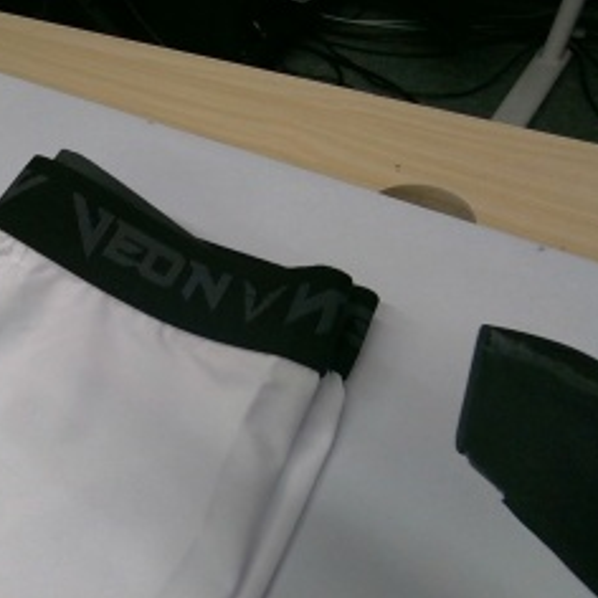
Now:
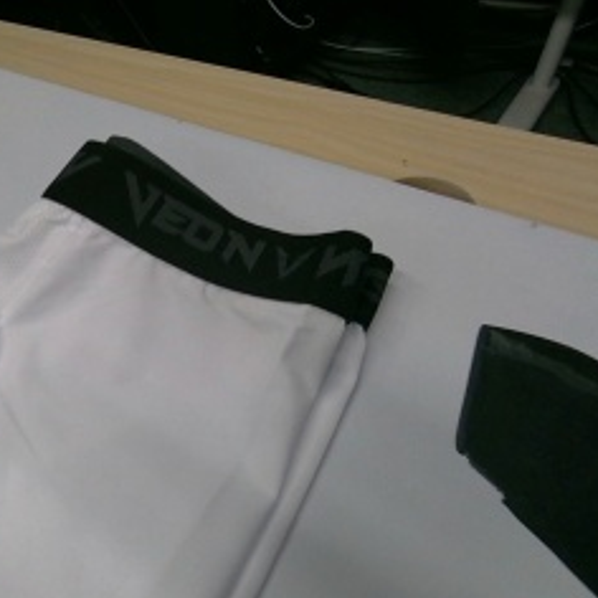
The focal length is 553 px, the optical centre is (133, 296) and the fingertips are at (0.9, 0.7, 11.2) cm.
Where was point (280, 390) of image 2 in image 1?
[243, 457]
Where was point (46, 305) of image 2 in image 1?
out of view
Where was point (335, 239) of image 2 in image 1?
[310, 275]
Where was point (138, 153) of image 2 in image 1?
[88, 171]
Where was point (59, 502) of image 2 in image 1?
out of view
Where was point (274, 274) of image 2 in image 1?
[240, 316]
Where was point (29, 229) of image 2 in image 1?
out of view
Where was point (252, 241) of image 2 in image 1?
[216, 275]
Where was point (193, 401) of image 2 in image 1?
[147, 464]
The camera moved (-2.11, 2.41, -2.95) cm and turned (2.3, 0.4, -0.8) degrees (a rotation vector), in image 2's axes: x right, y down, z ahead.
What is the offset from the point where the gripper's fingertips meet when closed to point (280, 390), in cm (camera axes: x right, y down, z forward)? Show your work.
Same point in image 1: (243, 457)
Lens distortion: small
Corrected for the turn = (243, 457) rotated by (-2.3, -0.4, 0.8) degrees = (238, 483)
Disparity in y = 483 - 390 = 93 px
Pixels from centre = 483 - 296 = 187 px
Depth = (focal length × move down - pixels from centre × move ahead) / disparity = (553 × 2.41 - 187 × (-2.95)) / 93 = (1332.73 - (-551.65)) / 93 = 1884.38 / 93 = 20.3 cm
Right of the camera = (x - centre x) × depth / focal length = (280 - 133) × 20.3 / 553 = 5.4 cm
Down from the camera = (y - centre y) × depth / focal length = (390 - 296) × 20.3 / 553 = 3.5 cm
From the fingertips = (right, down, depth) - fingertips = (5.4, 3.5, 20.3) - (0.9, 0.7, 11.2) = (4.5, 2.8, 9.1) cm
Between the fingers? no
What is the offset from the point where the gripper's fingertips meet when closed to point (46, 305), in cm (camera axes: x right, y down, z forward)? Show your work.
Same point in image 1: out of view, so can't triangulate
Estimated depth ≈ 25.1 cm
Right of the camera = (x - centre x) × depth / focal length = (46 - 133) × 25.1 / 553 = -3.9 cm
Down from the camera = (y - centre y) × depth / focal length = (305 - 296) × 25.1 / 553 = 0.4 cm
From the fingertips = (right, down, depth) - fingertips = (-3.9, 0.4, 25.1) - (0.9, 0.7, 11.2) = (-4.8, -0.3, 13.9) cm
Between the fingers? no
